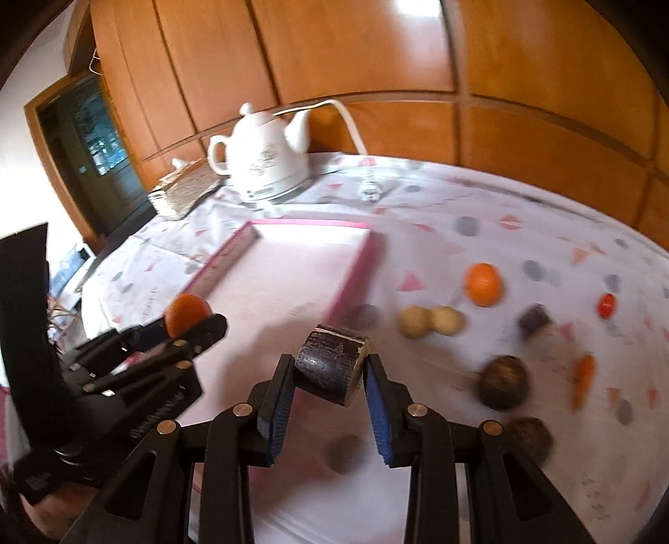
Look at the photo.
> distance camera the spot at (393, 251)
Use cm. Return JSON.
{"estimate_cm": 28.7}
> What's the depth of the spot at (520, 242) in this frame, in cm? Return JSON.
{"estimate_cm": 24.8}
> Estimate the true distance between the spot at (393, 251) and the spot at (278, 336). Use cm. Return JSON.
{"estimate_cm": 15.8}
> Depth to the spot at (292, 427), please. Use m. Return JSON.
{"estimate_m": 0.178}
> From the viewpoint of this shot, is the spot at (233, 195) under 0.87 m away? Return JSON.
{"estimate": true}
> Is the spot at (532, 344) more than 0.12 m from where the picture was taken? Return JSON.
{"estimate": true}
